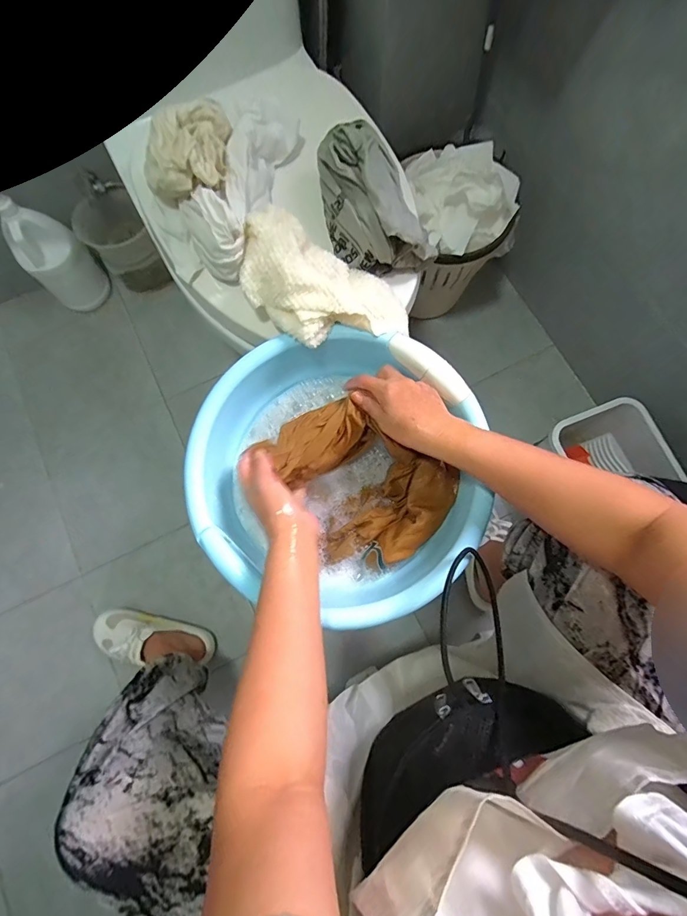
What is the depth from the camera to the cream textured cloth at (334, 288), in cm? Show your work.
Opposite edges: (247, 218), (407, 334)
Real size across the line of sight ≈ 23.5 cm
Size in the image = sqrt((407 - 247)^2 + (334 - 218)^2) = 198 px
Focal length ≈ 400 px
Depth = focal length * real size / size in the image = 400 * 23.5 / 198 = 47.5 cm
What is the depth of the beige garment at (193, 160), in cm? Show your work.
Opposite edges: (177, 105), (177, 207)
Real size across the line of sight ≈ 12.3 cm
Size in the image = 207 - 105 = 102 px
Depth = focal length * real size / size in the image = 400 * 12.3 / 102 = 48.2 cm
